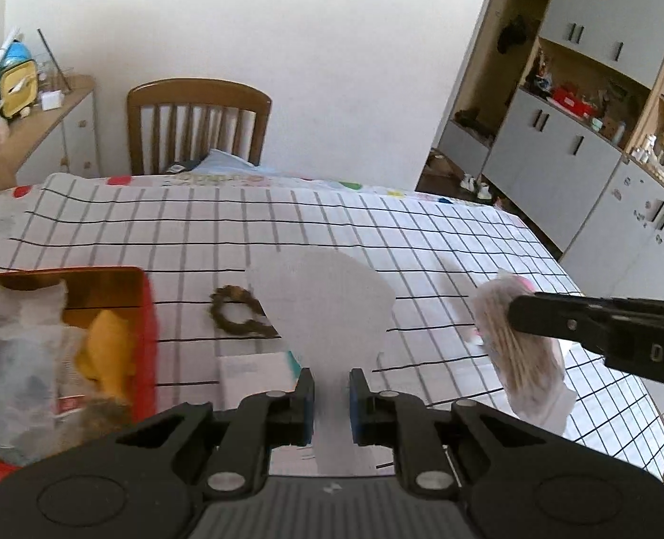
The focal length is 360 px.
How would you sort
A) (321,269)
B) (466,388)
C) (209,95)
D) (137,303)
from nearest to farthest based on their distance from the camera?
(321,269) < (137,303) < (466,388) < (209,95)

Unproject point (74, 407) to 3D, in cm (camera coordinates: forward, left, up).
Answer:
(17.4, 16.9, -8.7)

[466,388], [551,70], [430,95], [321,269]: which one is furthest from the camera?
[551,70]

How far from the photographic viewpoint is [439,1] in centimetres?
96.1

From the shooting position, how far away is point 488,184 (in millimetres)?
2644

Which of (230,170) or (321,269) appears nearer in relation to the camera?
(321,269)

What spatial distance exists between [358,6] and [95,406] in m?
1.237

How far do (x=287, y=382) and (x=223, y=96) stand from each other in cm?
92.4

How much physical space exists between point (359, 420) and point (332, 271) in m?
0.084

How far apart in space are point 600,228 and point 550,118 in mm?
825

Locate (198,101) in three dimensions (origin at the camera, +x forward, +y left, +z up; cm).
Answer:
(92.3, 39.4, 50.6)

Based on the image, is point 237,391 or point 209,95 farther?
point 209,95

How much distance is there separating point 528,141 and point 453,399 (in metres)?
2.457

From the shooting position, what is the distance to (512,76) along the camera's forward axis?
2.380 metres

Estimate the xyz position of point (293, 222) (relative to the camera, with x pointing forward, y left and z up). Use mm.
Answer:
(485, 53, 65)

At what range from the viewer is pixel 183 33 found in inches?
32.87

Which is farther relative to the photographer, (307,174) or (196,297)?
(307,174)

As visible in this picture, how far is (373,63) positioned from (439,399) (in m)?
1.149

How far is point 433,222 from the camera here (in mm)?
585

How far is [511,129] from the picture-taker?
89.29 inches

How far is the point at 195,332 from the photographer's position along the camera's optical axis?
0.320 meters

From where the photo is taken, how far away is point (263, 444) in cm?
7.4

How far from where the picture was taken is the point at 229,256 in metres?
0.408
